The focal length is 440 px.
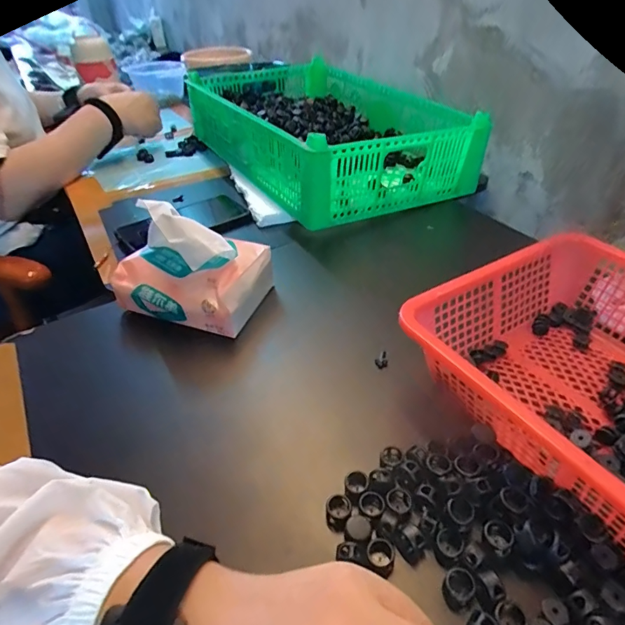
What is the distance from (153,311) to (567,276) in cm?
39.7

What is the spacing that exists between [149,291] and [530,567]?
36.4cm

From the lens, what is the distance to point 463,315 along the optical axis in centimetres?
37.2

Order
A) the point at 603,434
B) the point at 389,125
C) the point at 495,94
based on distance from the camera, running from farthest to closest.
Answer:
the point at 389,125 > the point at 495,94 > the point at 603,434

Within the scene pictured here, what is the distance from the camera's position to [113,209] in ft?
2.126

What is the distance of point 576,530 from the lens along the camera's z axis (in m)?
0.260

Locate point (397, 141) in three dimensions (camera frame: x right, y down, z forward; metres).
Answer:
(0.107, -0.214, 0.554)

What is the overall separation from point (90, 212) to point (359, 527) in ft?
2.791

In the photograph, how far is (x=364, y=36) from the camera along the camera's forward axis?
2.860ft

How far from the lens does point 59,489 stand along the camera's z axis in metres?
0.238

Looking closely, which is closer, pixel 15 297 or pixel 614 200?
pixel 614 200

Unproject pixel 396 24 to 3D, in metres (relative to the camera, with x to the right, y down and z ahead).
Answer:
(0.151, -0.516, 0.789)

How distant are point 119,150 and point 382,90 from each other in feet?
1.605

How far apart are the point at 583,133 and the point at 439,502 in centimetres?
53.4

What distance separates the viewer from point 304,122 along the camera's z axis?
0.713 meters

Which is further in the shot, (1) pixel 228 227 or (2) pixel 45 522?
(1) pixel 228 227

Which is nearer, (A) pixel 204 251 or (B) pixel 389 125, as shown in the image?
(A) pixel 204 251

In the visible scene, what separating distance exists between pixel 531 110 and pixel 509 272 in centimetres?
36.3

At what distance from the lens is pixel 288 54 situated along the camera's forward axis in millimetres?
1093

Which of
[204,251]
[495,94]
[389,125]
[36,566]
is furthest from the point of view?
[389,125]

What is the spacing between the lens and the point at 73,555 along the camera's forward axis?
21.3 cm

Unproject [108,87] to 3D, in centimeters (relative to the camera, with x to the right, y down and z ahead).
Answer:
(-37.9, -41.8, 81.9)

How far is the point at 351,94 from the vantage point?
0.837 meters
